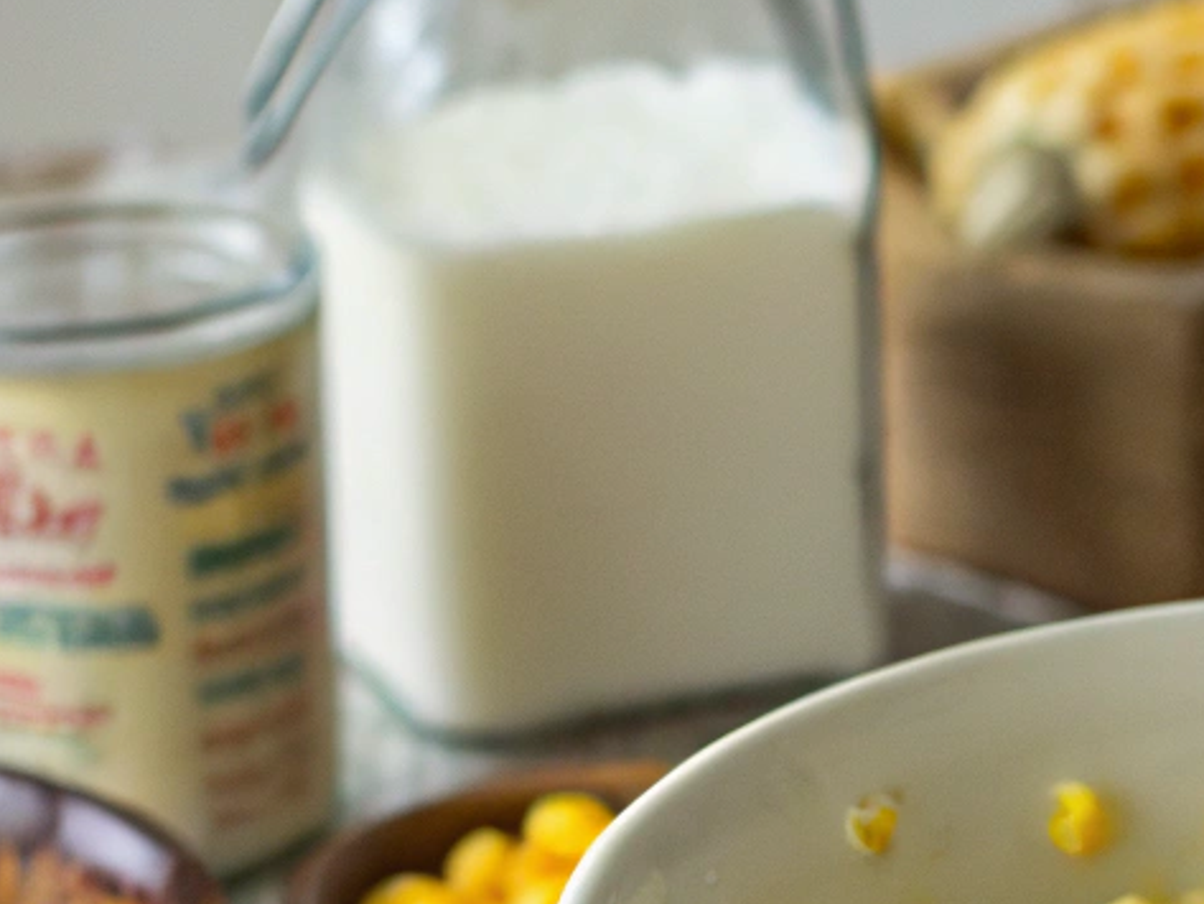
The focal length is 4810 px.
Please give distance of the glass milk jar @ <586, 199> from the small wooden bowl @ <426, 851>.
Around 118 mm.

How far off is the vintage tin can from whoever took this picture?
Around 717 mm.

Can you tell if the glass milk jar is more than 540 mm away from the camera?
Yep.

What distance is there between pixel <1151, 301> and the vintage tin can @ <110, 502>?
Around 176 mm.

Distance of the small wooden bowl @ <426, 851> from the lens?
Around 709 mm.

Report the depth value at pixel <171, 360>.
Around 713 mm.

What is the depth value of pixel <1151, 301>?
Around 784 mm.

Let me know the depth of pixel <1118, 243>.
Around 814 mm.

